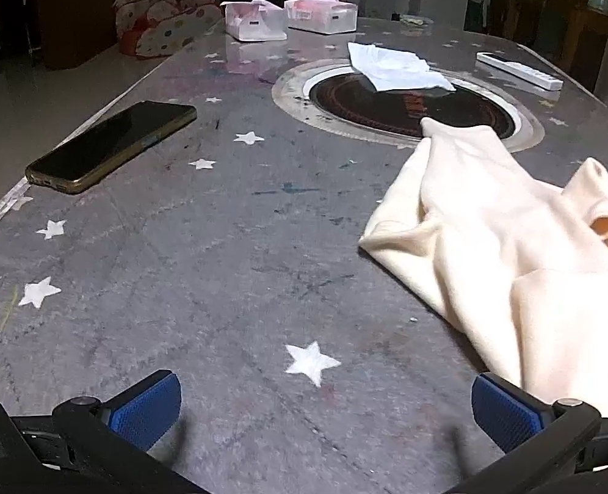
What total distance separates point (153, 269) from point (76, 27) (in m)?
3.73

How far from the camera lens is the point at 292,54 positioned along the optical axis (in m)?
0.64

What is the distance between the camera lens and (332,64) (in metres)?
0.60

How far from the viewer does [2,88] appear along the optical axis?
2.88m

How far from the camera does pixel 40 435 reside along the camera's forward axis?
8.1 centimetres

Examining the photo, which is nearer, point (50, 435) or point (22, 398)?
point (50, 435)

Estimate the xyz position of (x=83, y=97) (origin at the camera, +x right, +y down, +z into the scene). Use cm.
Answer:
(-138.5, -94.1, 249.4)

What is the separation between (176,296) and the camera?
228mm

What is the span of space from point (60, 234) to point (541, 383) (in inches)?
11.31

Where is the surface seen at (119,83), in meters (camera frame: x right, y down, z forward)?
(-1.217, -1.077, 2.671)

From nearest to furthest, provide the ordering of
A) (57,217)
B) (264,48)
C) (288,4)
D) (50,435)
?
(50,435) → (57,217) → (264,48) → (288,4)

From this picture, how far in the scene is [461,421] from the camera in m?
0.17

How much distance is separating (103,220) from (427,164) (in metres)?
0.23

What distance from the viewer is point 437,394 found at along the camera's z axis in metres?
0.18

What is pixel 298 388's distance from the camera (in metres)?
0.19

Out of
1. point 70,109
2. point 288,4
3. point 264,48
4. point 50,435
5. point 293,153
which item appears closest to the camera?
point 50,435

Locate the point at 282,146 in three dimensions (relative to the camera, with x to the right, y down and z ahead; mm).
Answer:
(-18, -84, 374)

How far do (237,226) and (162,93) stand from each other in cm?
29.7

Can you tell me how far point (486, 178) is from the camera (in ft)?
1.03

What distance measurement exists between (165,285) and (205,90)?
12.91 inches

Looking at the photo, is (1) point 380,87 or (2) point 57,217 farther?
(1) point 380,87

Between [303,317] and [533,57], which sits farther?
[533,57]
